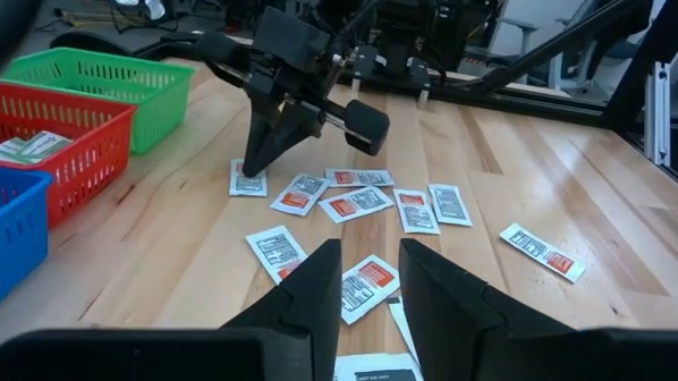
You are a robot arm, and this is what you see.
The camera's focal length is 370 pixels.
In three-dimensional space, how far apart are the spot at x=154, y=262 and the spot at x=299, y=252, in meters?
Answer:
0.096 meters
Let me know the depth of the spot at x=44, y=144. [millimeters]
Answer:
295 millimeters
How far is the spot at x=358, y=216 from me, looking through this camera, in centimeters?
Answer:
30.7 centimeters
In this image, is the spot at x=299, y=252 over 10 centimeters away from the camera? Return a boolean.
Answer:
true
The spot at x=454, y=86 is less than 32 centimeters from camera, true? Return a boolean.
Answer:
false
